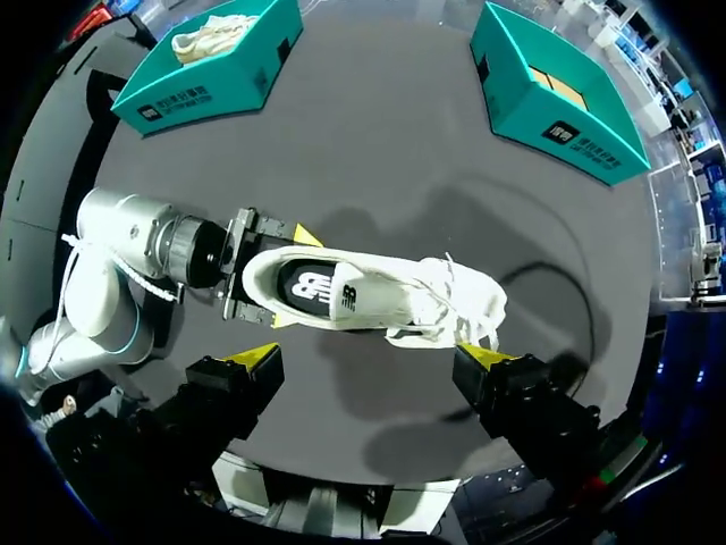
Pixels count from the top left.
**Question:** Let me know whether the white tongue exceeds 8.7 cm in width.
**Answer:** No.

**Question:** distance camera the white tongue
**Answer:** 21.5 cm.

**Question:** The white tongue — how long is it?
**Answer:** 7.2 cm.

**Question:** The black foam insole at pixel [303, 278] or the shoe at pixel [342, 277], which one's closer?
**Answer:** The shoe.

